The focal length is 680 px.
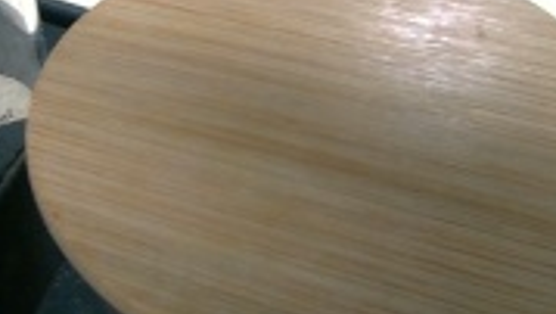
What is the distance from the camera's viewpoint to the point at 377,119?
0.207 feet

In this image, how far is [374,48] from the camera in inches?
2.79

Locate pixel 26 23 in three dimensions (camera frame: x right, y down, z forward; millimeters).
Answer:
(-52, -28, 135)

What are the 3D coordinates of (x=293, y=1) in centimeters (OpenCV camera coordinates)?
(0.2, -1.8, 7.6)

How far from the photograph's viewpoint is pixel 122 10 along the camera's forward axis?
0.073 metres

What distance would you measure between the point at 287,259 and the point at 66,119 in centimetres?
2.5

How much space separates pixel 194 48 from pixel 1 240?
2.9 centimetres

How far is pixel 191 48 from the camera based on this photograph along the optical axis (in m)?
0.069

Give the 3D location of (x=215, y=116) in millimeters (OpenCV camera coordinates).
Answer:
(-6, -4, 62)

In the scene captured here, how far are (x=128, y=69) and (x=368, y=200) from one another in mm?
27

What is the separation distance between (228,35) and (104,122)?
0.017 metres

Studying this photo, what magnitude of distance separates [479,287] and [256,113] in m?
0.024

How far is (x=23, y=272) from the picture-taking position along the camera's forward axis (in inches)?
2.96

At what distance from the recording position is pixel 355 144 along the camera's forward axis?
2.39 inches

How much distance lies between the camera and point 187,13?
0.241ft

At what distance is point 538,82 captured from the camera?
6.8cm

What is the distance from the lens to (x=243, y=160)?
5.9 centimetres
